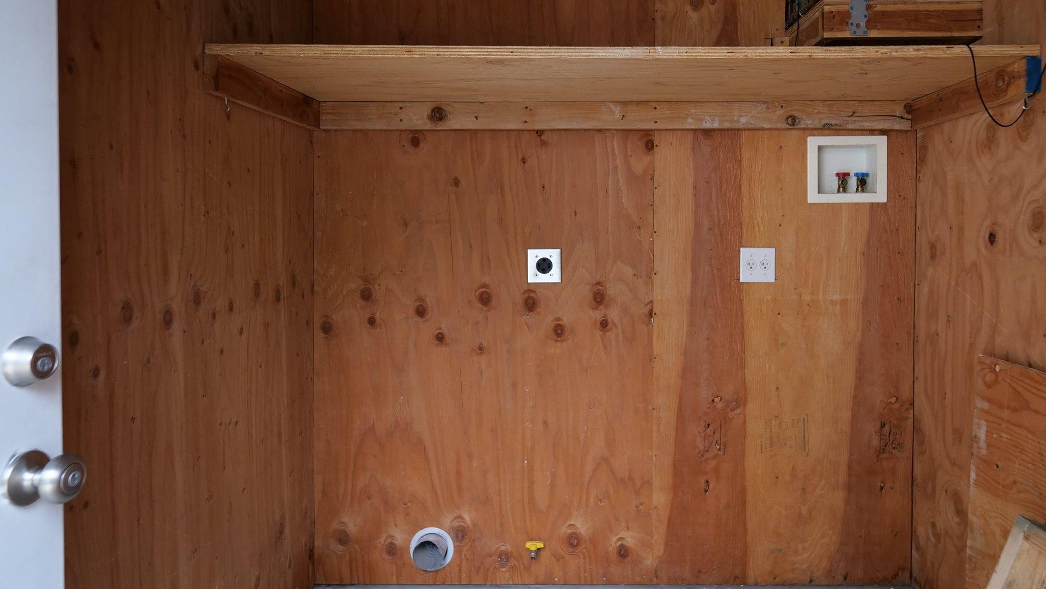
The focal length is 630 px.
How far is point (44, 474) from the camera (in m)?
0.740
